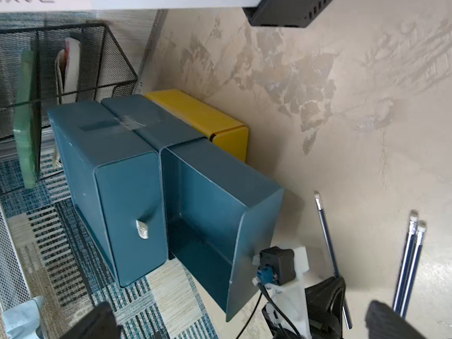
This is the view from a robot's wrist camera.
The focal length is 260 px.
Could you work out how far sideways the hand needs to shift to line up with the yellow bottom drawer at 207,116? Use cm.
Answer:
Looks like 5.5 cm left.
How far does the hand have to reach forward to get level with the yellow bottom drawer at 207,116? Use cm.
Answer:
Roughly 34.1 cm ahead of the tips.
